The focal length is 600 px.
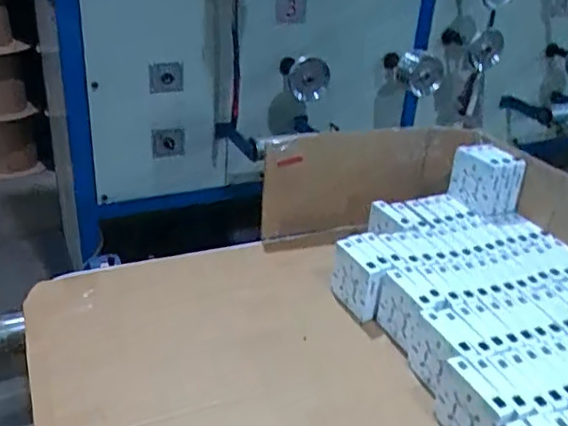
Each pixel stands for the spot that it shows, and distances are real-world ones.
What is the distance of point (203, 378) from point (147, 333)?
4.41 inches

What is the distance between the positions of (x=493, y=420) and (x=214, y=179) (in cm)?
122.3

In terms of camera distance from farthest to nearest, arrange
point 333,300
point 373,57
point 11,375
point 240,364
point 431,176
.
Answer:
point 373,57 → point 11,375 → point 431,176 → point 333,300 → point 240,364

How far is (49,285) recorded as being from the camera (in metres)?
0.867

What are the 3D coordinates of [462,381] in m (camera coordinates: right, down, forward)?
(0.195, 0.185, 0.654)

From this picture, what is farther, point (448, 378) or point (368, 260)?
point (368, 260)

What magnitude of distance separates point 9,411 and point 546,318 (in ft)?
4.360

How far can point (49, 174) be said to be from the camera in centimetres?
266.5

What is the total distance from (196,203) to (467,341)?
1.170 meters

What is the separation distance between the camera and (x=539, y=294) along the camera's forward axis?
76.6 cm

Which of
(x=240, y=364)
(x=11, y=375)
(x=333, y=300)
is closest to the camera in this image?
(x=240, y=364)

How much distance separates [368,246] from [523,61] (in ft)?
4.718

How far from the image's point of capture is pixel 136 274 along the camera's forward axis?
0.903 metres

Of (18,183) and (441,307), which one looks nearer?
(441,307)

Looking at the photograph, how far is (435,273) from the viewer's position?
806 millimetres

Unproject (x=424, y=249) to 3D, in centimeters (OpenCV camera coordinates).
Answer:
(20.2, 5.2, 85.4)

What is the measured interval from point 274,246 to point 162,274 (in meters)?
0.201

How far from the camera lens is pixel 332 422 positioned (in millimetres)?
700

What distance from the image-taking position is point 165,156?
172.7 cm

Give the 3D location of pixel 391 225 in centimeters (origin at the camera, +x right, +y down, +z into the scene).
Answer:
(16.7, 1.9, 93.1)

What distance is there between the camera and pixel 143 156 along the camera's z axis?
1.785 metres

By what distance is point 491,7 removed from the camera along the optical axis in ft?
5.508

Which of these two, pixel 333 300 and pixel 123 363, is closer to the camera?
pixel 123 363
